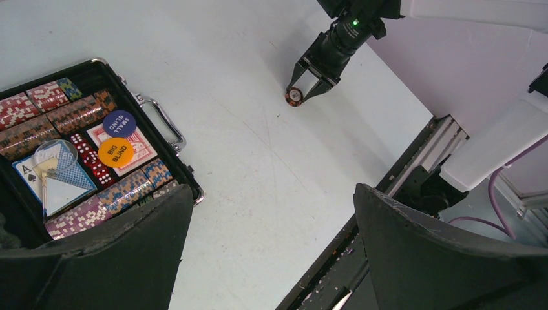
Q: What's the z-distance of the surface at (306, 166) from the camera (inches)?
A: Around 22.1 inches.
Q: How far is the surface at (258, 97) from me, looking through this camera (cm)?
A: Around 57.8 centimeters.
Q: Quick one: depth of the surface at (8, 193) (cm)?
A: Around 35.9 centimeters.
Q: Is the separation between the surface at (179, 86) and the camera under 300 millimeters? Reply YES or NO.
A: NO.
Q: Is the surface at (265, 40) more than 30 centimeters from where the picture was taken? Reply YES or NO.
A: YES.
